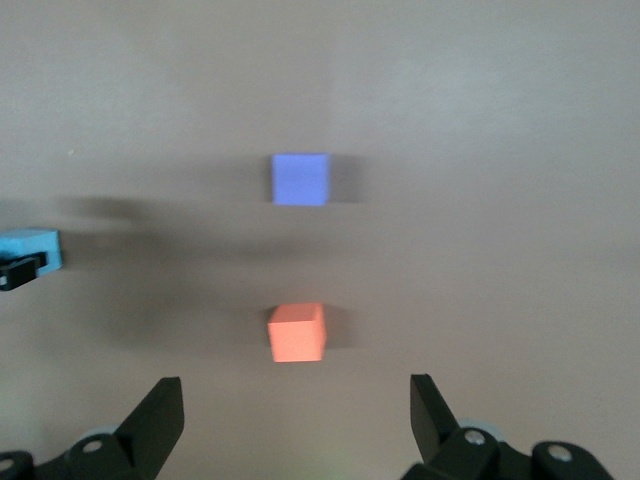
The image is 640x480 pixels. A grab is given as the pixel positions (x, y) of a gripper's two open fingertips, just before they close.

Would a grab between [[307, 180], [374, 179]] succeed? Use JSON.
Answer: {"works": false, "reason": "finger_hits_object"}

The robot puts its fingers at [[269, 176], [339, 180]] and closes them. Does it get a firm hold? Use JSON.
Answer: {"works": true}

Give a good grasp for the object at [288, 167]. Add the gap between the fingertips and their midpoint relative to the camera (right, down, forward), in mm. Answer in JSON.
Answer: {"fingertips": [[271, 176], [337, 177]], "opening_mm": 82, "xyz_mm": [-23, -80, 478]}

